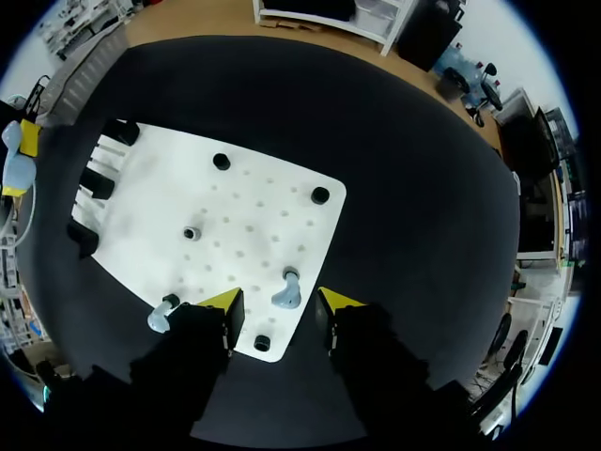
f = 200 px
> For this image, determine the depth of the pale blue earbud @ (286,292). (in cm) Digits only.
11.4
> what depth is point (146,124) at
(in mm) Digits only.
157
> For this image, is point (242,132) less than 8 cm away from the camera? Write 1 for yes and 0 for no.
0
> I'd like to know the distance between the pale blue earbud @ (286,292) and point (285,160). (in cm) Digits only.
10.3
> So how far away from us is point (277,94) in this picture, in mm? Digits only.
168
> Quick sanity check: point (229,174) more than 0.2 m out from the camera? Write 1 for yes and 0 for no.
0
